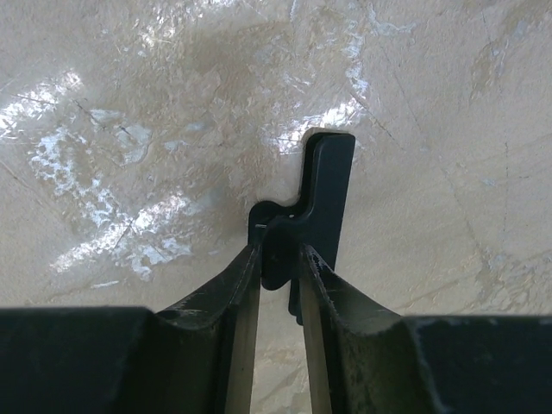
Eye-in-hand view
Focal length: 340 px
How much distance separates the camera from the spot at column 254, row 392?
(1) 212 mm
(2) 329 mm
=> 1
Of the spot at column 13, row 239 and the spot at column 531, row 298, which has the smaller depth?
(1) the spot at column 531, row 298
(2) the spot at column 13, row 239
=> 2
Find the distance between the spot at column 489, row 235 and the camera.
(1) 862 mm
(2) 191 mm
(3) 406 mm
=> 2
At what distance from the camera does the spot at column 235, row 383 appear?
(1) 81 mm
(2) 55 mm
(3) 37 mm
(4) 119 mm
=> 1
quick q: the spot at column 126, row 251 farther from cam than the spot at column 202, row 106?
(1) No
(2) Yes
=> 2
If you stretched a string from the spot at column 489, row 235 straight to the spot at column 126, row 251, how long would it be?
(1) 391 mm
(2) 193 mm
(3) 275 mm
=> 2
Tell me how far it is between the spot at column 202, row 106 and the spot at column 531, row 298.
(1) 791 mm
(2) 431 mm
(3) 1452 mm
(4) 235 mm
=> 4
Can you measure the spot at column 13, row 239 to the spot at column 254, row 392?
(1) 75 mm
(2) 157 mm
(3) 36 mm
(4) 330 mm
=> 2
